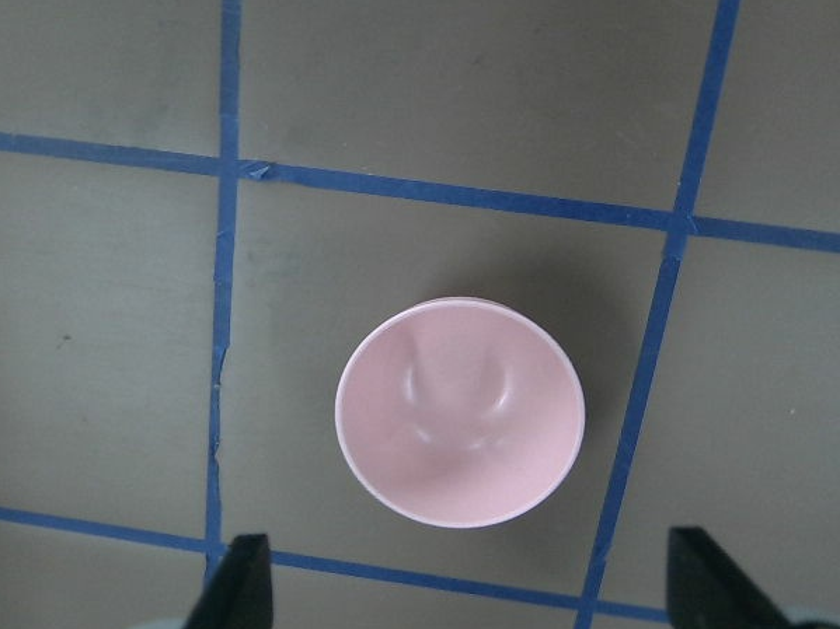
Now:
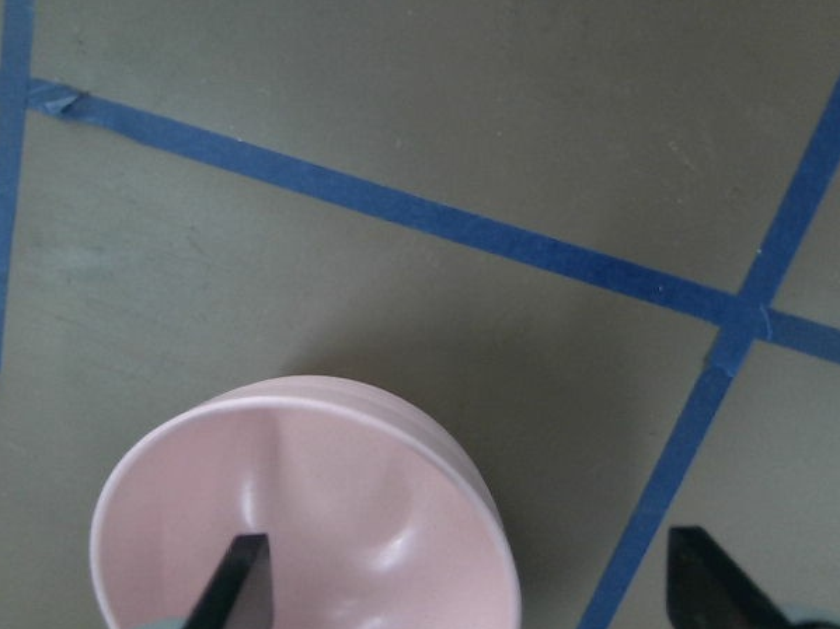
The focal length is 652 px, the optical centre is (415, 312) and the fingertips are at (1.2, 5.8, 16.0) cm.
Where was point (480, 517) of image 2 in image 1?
[555, 354]
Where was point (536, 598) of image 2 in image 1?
[590, 427]
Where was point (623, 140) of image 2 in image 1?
[591, 135]
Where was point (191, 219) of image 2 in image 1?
[345, 227]
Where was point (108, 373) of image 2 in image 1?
[301, 333]
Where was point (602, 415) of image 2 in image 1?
[608, 298]
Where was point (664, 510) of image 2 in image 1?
[657, 351]
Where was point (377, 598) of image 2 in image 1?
[495, 433]
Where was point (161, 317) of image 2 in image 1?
[332, 290]
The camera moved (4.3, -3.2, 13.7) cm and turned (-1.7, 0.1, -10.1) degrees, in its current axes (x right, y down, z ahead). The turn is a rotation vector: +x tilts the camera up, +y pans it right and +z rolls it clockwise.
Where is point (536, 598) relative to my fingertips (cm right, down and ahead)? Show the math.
Same point in image 1: (590, 427)
Lens distortion: small
Corrected for the turn = (590, 427) rotated by (1.7, -0.1, 10.1) degrees = (567, 436)
Parallax in y = 436 − 598 = -162 px
Pixels from centre = 436 − 312 = 124 px
Depth = (focal length × move down − pixels from centre × move ahead) ÷ parallax = (652 × (-3.2) − 124 × 13.7) ÷ (-162) = (-2086.4 − 1698.8) ÷ (-162) = -3785.2 ÷ (-162) = 23.4 cm
Right of the camera = (x − centre x) × depth ÷ focal length = (536 − 415) × 23.4 ÷ 652 = 4.3 cm
Down from the camera = (y − centre y) × depth ÷ focal length = (598 − 312) × 23.4 ÷ 652 = 10.3 cm
Offset = (right, down, depth) − fingertips = (4.3, 10.3, 23.4) − (1.2, 5.8, 16.0) = (3.1, 4.5, 7.4) cm
Between the fingers? no
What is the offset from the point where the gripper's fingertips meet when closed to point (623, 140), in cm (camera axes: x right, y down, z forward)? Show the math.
Same point in image 1: (591, 135)
Lens distortion: small
Corrected for the turn = (591, 135) rotated by (1.7, -0.1, 10.1) degrees = (621, 148)
Parallax in y = 148 − 140 = 8 px, too small to triangulate
Depth by eye ≈ 18.2 cm
Right of the camera = (x − centre x) × depth ÷ focal length = (623 − 415) × 18.2 ÷ 652 = 5.8 cm
Down from the camera = (y − centre y) × depth ÷ focal length = (140 − 312) × 18.2 ÷ 652 = -4.8 cm
Offset = (right, down, depth) − fingertips = (5.8, -4.8, 18.2) − (1.2, 5.8, 16.0) = (4.6, -10.6, 2.2) cm
Between the fingers? no
